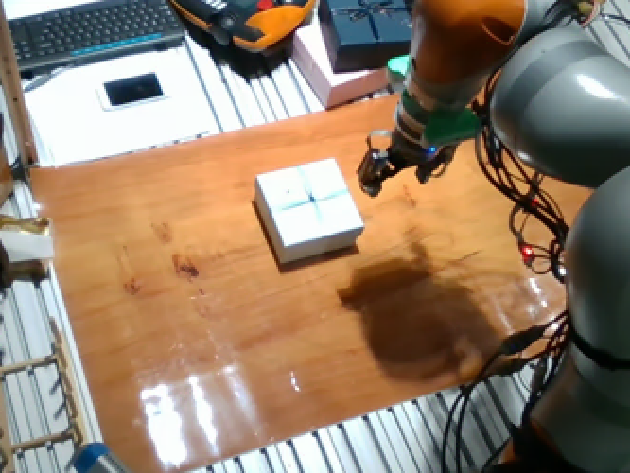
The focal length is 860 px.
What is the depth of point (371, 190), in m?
1.31
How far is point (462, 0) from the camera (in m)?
0.94
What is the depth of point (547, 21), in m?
0.99
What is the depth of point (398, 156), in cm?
123.8
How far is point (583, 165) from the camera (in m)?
0.84
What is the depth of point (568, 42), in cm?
86.0
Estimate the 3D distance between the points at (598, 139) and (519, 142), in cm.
8.0
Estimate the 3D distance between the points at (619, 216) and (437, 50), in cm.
37.3
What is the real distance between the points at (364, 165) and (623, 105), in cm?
49.8
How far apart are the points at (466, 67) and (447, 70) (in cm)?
2.5
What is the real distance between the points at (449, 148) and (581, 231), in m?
0.55
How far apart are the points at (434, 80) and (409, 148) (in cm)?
16.0
